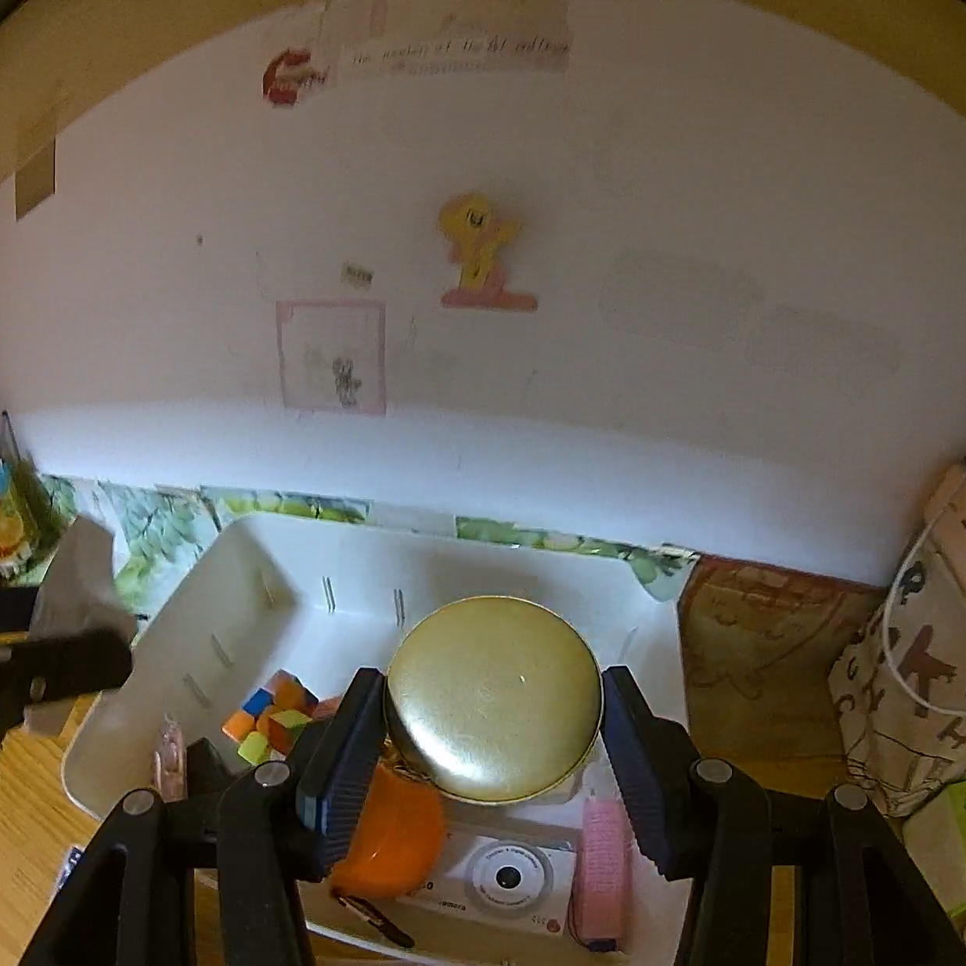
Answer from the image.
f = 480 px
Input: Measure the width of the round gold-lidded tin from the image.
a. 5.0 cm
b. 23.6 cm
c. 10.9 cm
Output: a. 5.0 cm
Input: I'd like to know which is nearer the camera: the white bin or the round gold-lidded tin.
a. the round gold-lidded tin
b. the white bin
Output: a. the round gold-lidded tin
